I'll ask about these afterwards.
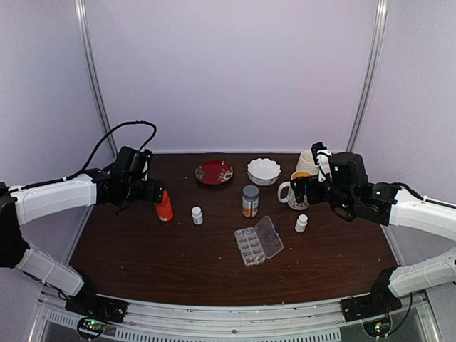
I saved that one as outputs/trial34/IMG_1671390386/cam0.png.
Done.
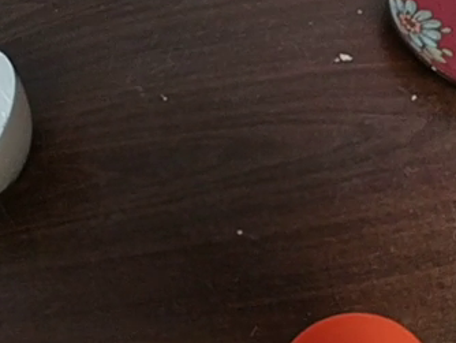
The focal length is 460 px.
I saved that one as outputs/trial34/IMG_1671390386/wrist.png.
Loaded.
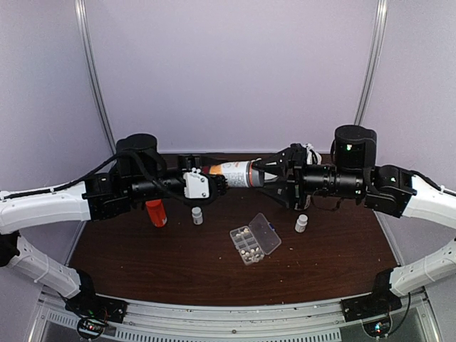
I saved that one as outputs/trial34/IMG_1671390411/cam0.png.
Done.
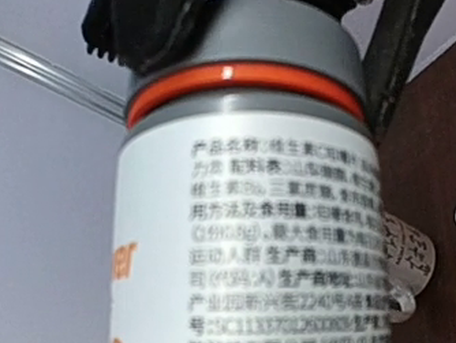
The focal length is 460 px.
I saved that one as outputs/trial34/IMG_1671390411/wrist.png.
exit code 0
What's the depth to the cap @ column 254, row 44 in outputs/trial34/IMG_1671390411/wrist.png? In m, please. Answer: 0.074 m
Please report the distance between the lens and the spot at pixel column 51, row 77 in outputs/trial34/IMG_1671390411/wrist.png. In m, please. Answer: 0.832 m
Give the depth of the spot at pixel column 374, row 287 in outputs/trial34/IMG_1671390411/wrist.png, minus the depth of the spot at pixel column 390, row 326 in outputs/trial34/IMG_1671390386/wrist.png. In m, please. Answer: -0.060 m
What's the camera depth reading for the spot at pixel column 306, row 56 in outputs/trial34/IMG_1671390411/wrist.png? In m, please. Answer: 0.076 m
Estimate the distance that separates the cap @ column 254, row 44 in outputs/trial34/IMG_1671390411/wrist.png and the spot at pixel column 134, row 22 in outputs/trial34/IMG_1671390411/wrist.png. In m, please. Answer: 0.024 m
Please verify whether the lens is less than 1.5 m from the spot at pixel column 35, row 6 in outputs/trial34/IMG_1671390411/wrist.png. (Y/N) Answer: Y
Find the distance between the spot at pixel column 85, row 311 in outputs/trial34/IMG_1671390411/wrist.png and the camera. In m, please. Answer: 0.643 m
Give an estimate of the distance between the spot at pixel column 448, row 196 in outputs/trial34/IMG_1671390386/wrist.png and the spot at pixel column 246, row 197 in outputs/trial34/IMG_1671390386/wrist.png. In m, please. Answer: 0.121 m
